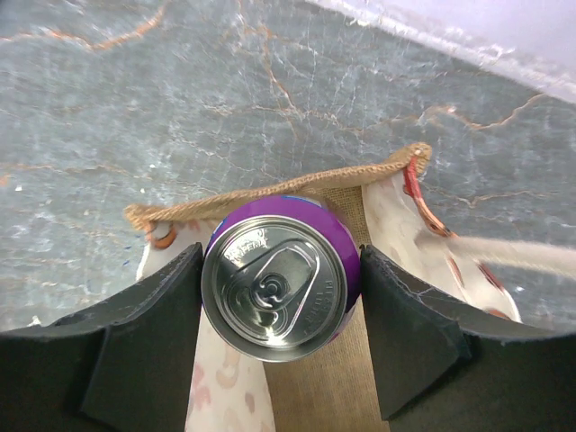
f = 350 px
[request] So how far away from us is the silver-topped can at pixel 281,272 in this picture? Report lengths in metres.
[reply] approximately 0.127 metres
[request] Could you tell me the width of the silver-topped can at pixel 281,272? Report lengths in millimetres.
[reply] approximately 58 millimetres
